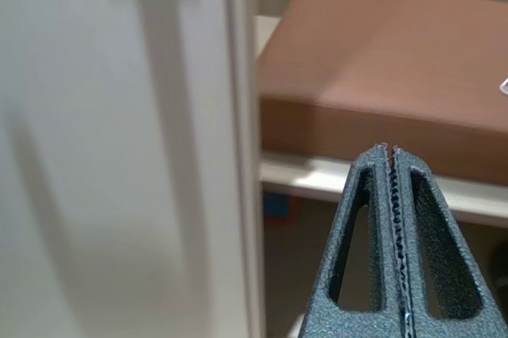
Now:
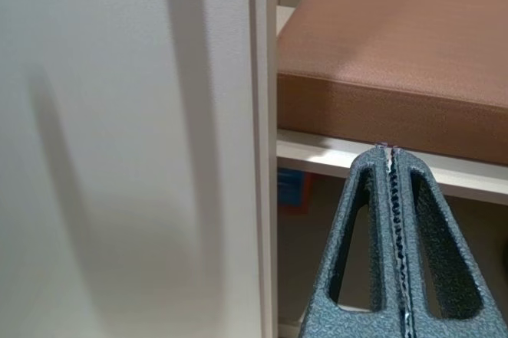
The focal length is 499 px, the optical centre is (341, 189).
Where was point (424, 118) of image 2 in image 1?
[408, 139]
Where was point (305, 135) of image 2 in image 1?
[289, 157]
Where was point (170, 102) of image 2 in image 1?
[150, 134]
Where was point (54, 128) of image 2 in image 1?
[33, 160]
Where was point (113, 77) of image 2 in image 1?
[91, 111]
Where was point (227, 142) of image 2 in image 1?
[209, 173]
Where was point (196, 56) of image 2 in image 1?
[175, 90]
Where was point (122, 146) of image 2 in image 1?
[102, 177]
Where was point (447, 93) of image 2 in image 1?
[431, 114]
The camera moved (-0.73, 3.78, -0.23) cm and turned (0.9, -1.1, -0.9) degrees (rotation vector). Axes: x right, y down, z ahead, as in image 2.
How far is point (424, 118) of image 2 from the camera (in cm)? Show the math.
Same point in image 1: (408, 139)
Lens distortion: small
Corrected for the turn = (408, 139) rotated by (-0.9, 1.1, 0.9) degrees = (418, 148)
Parallax in y = 148 - 118 = 30 px
Pixels from centre = 148 - 189 = -41 px
Depth = (focal length * move down - pixels from centre * move ahead) / parallax = (499 * 3.78 - (-41) * (-0.23)) / 30 = (1886.22 - 9.43) / 30 = 1876.79 / 30 = 62.6 cm
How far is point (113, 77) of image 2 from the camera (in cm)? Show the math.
Same point in image 1: (91, 111)
Lens distortion: small
Corrected for the turn = (91, 111) rotated by (-0.9, 1.1, 0.9) degrees = (105, 116)
Parallax in y = 116 - 77 = 39 px
Pixels from centre = 116 - 189 = -73 px
Depth = (focal length * move down - pixels from centre * move ahead) / parallax = (499 * 3.78 - (-73) * (-0.23)) / 39 = (1886.22 - 16.79) / 39 = 1869.43 / 39 = 47.9 cm
